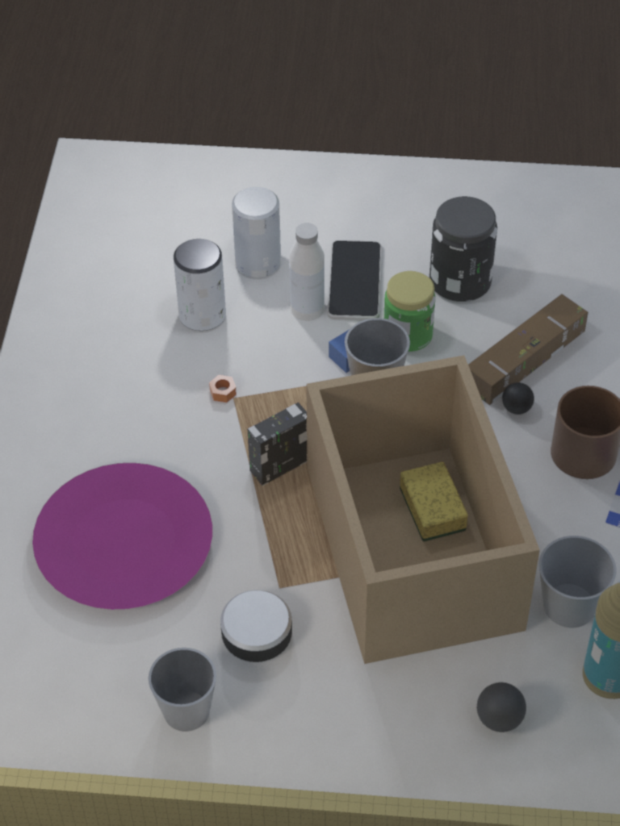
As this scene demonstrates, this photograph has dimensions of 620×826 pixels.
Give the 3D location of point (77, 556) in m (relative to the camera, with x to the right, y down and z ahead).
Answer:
(-0.289, 0.179, 2.087)

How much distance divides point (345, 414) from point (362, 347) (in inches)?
6.95

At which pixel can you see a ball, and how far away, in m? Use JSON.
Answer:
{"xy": [501, 707], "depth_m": 1.893}

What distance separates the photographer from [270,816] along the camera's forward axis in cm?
165.1

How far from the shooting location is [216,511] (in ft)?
7.00

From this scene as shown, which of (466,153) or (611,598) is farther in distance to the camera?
(466,153)

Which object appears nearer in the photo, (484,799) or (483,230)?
(484,799)

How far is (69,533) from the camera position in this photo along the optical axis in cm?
210.7

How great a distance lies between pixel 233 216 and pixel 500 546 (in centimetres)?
62.8

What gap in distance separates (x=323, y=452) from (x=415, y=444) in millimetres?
198

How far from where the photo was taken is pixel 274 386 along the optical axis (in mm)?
2266

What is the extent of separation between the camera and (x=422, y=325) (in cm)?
226.2

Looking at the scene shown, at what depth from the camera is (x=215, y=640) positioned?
2.01m

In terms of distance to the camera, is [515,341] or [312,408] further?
[515,341]

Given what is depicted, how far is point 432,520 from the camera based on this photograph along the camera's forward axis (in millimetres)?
2077

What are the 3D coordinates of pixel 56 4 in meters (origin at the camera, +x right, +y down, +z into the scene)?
(-0.578, -0.934, 3.842)

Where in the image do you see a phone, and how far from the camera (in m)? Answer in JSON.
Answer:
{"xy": [354, 280], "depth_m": 2.380}

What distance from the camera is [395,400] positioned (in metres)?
2.09

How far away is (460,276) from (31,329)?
60.0 cm
